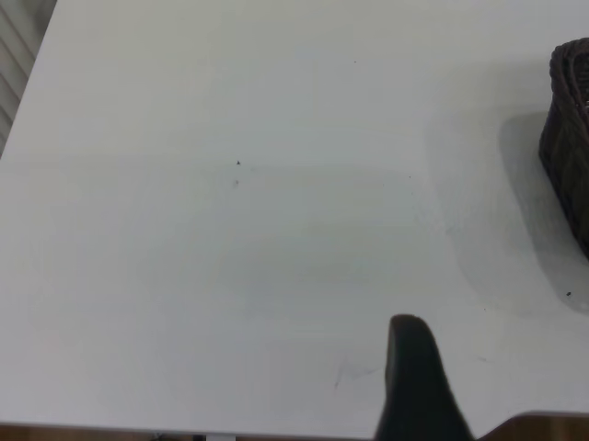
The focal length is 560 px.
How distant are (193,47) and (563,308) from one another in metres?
0.420

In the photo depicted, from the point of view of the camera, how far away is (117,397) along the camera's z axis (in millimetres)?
413

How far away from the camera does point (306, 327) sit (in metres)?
0.436

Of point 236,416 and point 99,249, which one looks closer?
point 236,416

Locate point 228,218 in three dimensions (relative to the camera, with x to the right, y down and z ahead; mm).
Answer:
(-62, -8, 483)

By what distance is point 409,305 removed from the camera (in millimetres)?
445

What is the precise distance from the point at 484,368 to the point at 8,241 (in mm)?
394

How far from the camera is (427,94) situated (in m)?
0.548

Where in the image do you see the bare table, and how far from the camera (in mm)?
(231, 231), 477 mm

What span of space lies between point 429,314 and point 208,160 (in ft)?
0.774

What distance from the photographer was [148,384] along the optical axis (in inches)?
16.42

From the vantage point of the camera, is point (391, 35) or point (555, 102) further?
point (391, 35)

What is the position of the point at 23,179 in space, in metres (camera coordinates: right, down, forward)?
(-0.245, -0.042, 0.503)

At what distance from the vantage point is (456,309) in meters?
0.443

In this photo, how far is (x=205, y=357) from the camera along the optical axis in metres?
0.426

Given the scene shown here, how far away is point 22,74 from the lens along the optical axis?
767mm

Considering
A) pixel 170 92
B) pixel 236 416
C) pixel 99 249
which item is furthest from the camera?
pixel 170 92

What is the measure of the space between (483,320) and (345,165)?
0.582 ft
